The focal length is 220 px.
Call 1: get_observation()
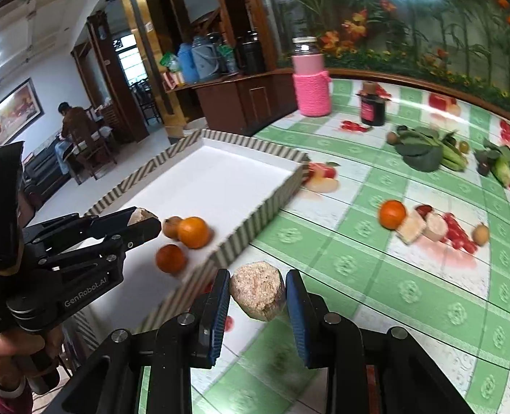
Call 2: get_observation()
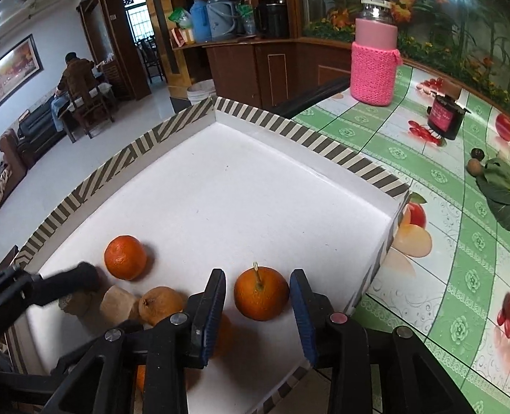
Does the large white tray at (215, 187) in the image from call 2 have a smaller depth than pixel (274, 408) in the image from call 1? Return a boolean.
false
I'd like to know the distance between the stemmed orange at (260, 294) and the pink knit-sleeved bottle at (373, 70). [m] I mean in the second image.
about 0.348 m
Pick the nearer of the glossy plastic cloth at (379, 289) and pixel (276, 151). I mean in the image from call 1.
the glossy plastic cloth at (379, 289)
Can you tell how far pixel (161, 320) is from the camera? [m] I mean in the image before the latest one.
about 0.164 m
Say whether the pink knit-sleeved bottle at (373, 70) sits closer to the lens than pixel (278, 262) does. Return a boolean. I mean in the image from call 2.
false
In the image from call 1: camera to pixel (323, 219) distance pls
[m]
about 0.243 m
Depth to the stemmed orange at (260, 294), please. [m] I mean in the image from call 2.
about 0.111 m
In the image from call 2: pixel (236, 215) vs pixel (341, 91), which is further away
pixel (341, 91)
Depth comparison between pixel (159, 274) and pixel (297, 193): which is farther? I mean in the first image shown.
pixel (297, 193)
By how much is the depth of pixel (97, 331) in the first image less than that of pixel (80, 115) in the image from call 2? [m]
1.934 m
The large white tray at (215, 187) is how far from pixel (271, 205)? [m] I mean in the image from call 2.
about 0.053 m
